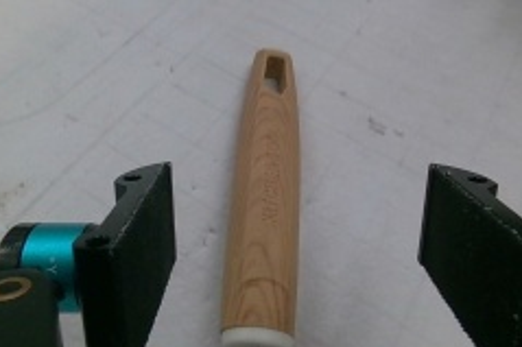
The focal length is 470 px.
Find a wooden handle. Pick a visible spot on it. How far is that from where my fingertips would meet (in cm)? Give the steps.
Where the fingertips would meet: pixel (296, 201), depth ≈ 11.2 cm
Wooden handle: pixel (261, 262), depth ≈ 13.4 cm
Ahead = object depth - fingertip depth = 13.4 - 11.2 = 2.2 cm
Right of the fingertips ≈ -0.8 cm
Down from the fingertips ≈ 1.9 cm
Total distance = sqrt(ahead^2 + right^2 + down^2) = sqrt(2.2^2 + (-0.8)^2 + 1.9^2) = 3.0 cm
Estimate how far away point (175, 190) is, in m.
0.166
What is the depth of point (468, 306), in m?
0.085
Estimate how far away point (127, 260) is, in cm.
7.3
